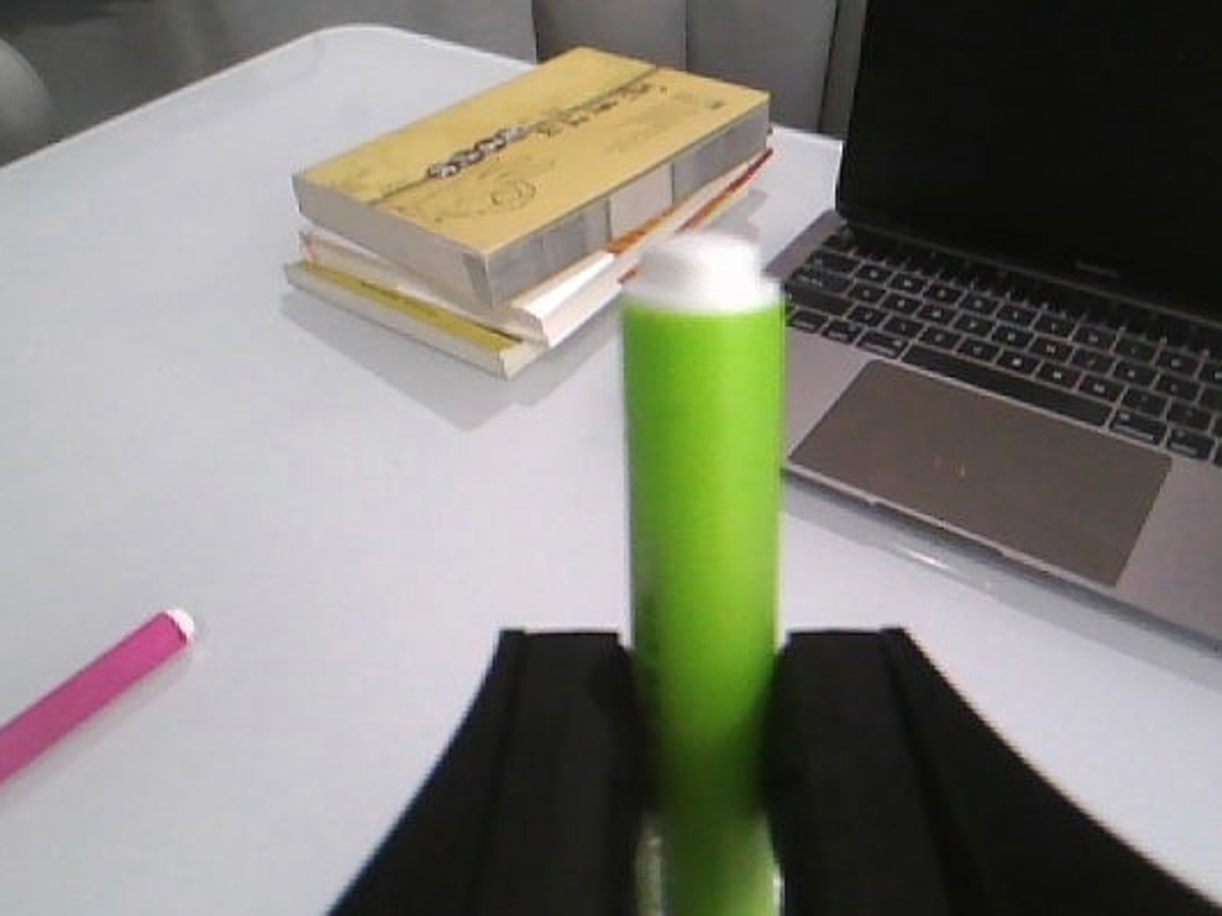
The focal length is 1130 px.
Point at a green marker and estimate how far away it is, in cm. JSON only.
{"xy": [700, 309], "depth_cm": 9.0}
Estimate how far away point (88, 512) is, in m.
0.475
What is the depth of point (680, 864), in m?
0.109
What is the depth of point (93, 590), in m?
0.442
